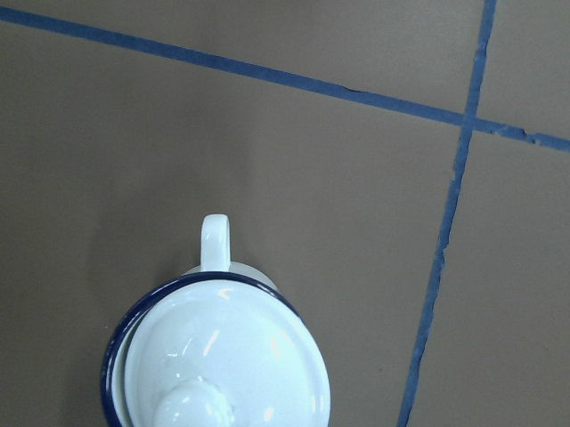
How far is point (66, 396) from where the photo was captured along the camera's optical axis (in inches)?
11.82

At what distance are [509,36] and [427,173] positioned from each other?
0.127m

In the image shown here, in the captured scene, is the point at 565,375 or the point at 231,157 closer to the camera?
the point at 231,157

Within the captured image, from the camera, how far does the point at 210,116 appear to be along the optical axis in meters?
0.306

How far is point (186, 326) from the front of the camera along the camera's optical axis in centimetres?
19.5

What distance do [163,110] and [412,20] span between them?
20.1cm

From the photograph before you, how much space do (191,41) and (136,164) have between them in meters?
0.099

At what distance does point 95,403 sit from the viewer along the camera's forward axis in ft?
0.991

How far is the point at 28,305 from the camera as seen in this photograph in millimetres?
297

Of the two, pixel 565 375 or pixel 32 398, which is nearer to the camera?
pixel 32 398

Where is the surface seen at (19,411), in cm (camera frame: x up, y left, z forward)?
(-14.2, 19.3, 29.7)

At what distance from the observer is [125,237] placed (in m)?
0.302

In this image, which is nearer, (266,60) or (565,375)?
(266,60)

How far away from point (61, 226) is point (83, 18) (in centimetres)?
15.1

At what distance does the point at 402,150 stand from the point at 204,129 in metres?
0.151

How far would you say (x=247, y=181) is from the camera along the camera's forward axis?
12.16 inches

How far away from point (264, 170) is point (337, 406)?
0.191 metres

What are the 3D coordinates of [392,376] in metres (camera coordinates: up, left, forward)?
(-0.126, -0.084, 0.323)

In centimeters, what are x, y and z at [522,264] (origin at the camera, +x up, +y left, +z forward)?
(-3.9, -18.9, 32.9)

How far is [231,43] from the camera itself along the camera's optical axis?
1.002 ft

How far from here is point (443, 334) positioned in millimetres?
325
